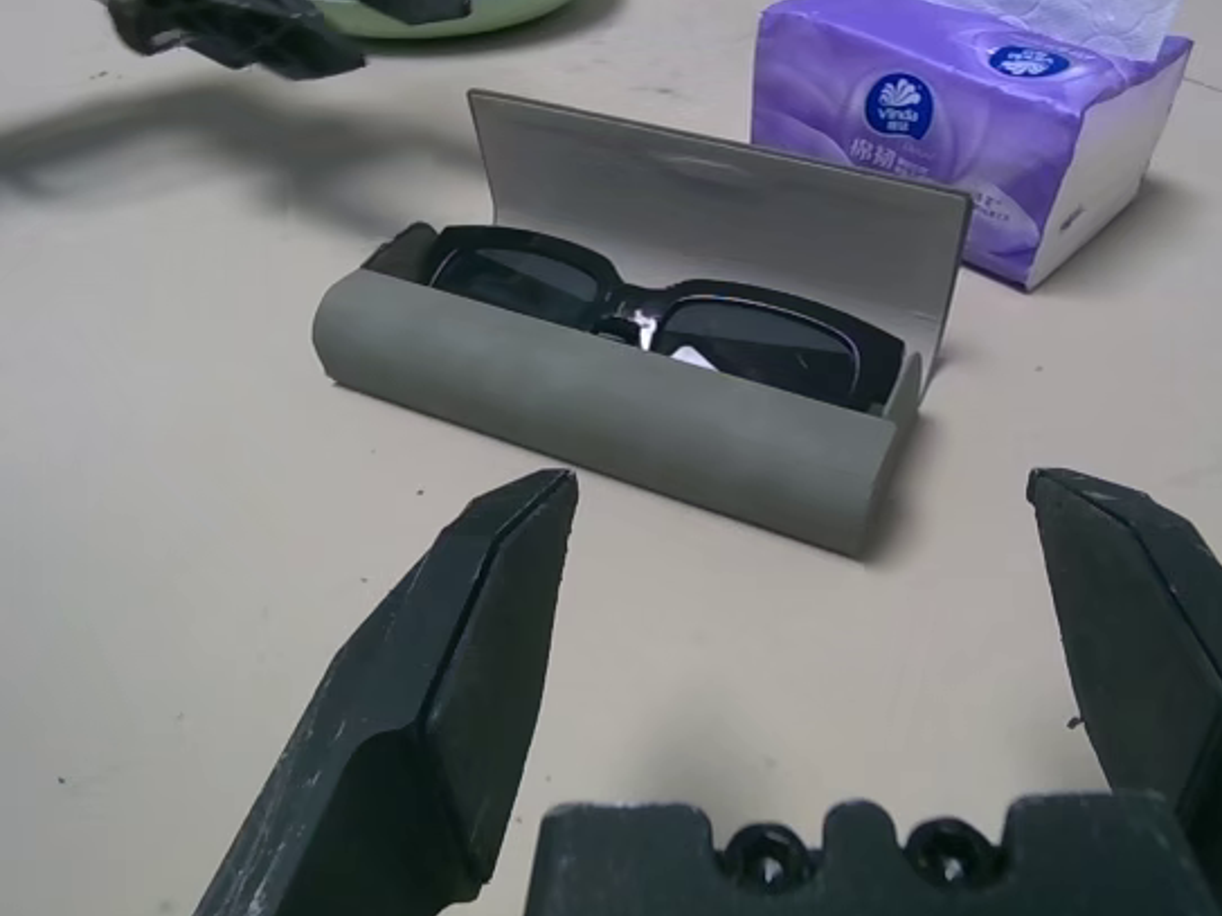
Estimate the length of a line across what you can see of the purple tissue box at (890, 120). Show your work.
True span ≈ 14.0 cm
Opposite edges: (753, 94), (1145, 170)
Apparent span = √((1145 - 753)² + (170 - 94)²) = 399 px
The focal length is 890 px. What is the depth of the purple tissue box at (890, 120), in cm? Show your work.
Depth = focal length · true span / apparent span = 890 · 14.0 / 399 = 31.2 cm
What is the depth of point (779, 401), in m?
0.199
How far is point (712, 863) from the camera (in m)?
0.060
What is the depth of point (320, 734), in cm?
7.5
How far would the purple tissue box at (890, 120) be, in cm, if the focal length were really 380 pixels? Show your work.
Depth = focal length · true span / apparent span = 380 · 14.0 / 399 = 13.3 cm
